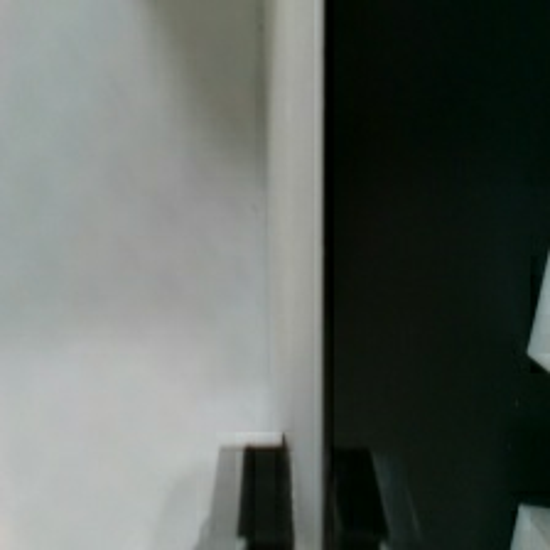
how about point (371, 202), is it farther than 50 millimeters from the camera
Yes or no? Yes
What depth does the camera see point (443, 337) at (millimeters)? Approx. 117 millimeters
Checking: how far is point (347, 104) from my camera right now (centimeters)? Approx. 10.1 centimeters
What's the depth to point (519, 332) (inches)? Approx. 4.8 inches
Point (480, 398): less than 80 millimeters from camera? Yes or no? No
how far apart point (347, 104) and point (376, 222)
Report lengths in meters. Approx. 0.020 meters
